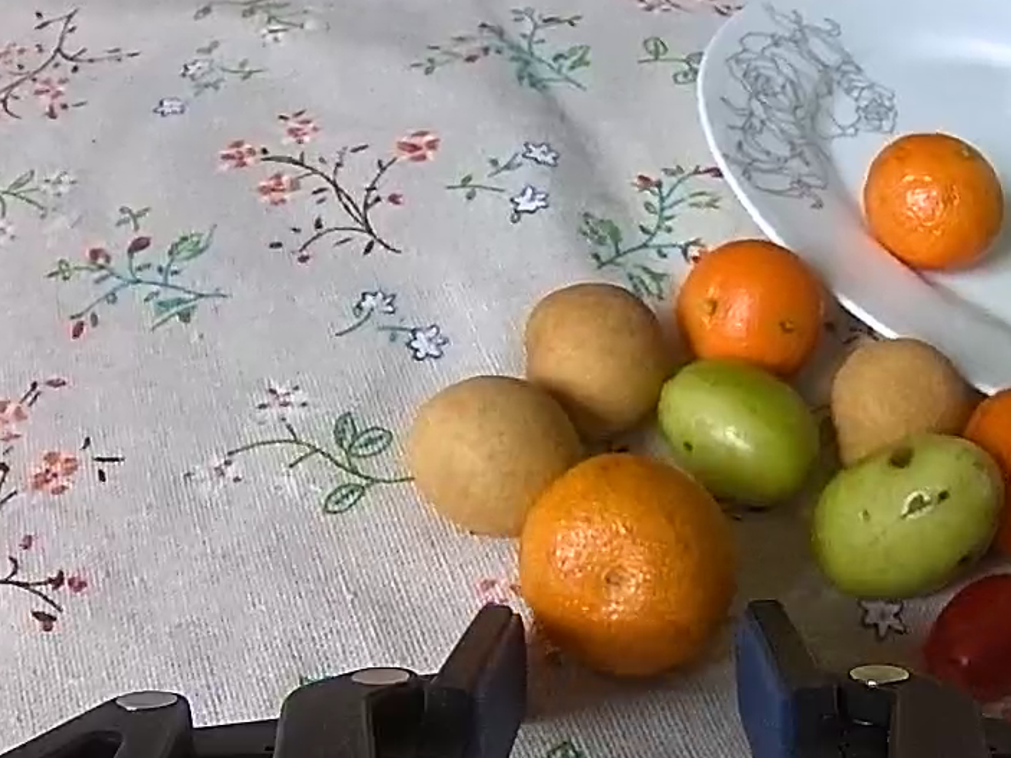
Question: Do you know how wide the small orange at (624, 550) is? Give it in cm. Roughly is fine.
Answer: 3 cm

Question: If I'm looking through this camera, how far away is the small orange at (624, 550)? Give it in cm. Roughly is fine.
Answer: 16 cm

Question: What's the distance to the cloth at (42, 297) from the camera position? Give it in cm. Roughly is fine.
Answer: 21 cm

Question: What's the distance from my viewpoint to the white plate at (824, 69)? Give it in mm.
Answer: 299 mm

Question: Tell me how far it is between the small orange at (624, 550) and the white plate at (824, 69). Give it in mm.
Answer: 191 mm

